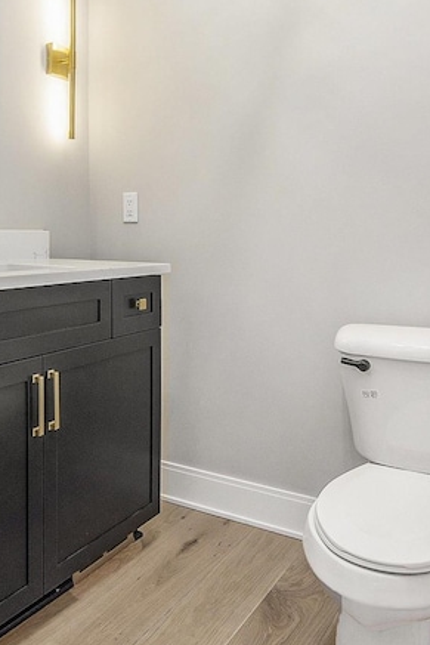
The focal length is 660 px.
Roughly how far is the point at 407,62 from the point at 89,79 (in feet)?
4.07

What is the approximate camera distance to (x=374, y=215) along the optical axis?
2067mm

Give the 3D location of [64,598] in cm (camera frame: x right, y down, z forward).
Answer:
(-42, 74, 191)

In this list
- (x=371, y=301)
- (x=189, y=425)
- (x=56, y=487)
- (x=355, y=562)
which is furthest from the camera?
(x=189, y=425)

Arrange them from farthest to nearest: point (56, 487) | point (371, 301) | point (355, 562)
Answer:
1. point (371, 301)
2. point (56, 487)
3. point (355, 562)

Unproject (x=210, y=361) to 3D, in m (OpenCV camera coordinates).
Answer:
(-0.02, 0.13, 2.42)

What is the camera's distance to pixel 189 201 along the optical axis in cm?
236

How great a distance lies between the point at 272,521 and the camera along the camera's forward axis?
2365 mm

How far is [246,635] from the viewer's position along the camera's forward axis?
182 cm

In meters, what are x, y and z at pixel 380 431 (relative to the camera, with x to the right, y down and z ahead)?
(0.44, 0.28, 1.88)

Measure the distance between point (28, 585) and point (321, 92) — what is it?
5.41 feet

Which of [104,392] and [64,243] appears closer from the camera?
[104,392]

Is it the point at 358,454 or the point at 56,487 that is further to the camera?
the point at 358,454

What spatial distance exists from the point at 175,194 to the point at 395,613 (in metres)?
1.50

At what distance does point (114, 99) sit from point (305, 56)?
0.79 m

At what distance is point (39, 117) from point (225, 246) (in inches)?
33.0

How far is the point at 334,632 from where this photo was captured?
1852mm

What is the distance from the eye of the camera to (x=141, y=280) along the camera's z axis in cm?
205

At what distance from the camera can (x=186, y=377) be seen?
2.48 metres

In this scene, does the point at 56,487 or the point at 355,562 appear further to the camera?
the point at 56,487

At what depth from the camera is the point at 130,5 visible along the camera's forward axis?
7.80 feet

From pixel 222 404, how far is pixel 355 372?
0.64 meters

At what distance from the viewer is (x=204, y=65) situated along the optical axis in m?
2.25
